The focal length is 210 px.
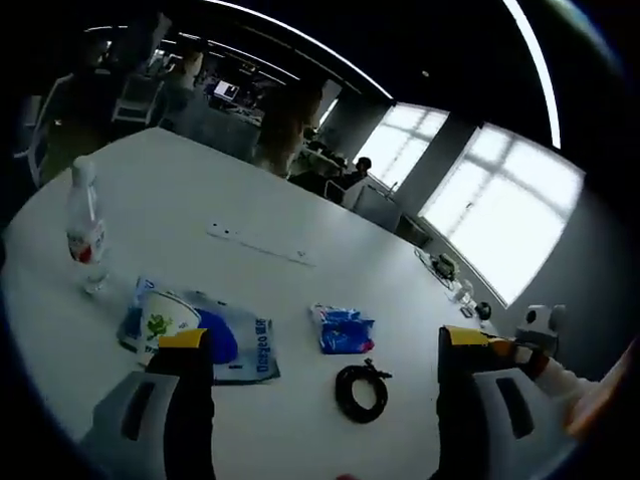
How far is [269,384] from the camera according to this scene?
23.5cm

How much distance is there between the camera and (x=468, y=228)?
206.8cm

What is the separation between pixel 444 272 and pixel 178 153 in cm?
171.7

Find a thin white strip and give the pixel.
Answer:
(259, 243)

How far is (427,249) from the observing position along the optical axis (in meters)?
2.44

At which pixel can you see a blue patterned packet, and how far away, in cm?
[347,330], 38.9 cm

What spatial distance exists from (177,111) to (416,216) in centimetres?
324.4

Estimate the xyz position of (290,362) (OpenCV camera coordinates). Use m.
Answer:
(-0.046, 0.187, 0.285)

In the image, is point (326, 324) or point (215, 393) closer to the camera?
point (215, 393)

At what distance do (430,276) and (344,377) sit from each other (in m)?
1.01

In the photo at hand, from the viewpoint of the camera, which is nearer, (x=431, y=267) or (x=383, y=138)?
(x=431, y=267)

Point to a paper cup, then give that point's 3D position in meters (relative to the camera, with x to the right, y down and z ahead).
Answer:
(159,318), at (-0.163, 0.080, 0.158)

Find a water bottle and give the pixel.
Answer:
(85,232)

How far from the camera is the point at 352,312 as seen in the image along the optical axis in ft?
1.50

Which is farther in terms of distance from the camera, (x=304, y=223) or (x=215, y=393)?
(x=304, y=223)

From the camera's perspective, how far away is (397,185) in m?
3.20

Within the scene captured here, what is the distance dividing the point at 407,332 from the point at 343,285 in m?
0.23

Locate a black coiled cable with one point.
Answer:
(362, 391)

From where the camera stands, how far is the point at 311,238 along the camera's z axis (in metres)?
0.67

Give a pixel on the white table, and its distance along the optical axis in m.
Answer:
(299,280), 0.466 m

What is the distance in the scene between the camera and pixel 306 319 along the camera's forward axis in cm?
37.9

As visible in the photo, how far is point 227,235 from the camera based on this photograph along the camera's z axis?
44.1cm

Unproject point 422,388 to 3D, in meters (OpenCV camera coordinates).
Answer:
(0.231, 0.341, 0.355)
